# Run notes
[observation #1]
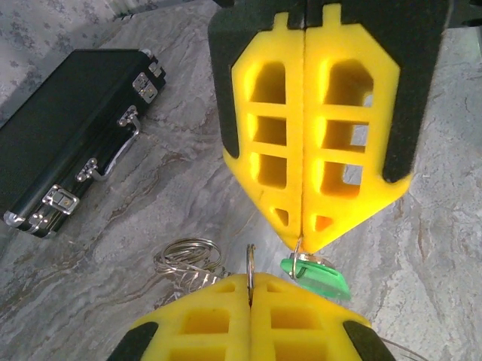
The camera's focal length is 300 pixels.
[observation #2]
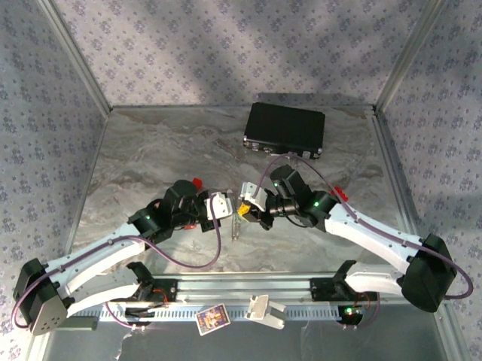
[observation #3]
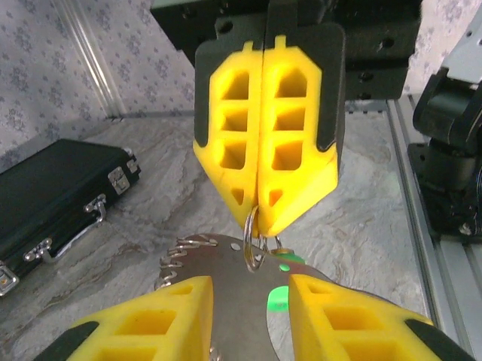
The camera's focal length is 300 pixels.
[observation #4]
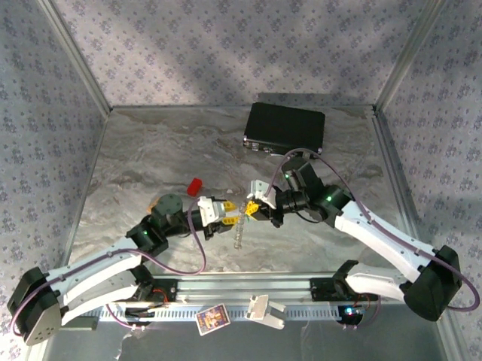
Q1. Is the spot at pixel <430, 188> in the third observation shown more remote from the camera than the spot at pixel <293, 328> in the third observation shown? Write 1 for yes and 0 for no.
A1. 1

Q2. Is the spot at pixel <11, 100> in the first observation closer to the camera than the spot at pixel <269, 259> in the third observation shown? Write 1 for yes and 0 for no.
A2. 0

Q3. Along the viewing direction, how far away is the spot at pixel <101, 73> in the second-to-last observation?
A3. about 79.9 cm

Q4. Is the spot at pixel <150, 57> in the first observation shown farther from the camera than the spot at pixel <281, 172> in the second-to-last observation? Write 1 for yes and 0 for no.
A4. 1

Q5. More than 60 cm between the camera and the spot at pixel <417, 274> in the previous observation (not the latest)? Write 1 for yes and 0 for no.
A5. 0

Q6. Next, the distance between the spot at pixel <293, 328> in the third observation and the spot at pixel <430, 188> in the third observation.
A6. about 38.3 cm

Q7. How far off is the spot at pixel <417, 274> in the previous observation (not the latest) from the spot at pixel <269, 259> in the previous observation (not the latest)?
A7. about 26.8 cm

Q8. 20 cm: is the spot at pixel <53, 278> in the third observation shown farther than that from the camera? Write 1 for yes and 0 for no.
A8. 1

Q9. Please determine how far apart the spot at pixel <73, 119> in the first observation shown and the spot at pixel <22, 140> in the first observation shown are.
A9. about 8.9 cm

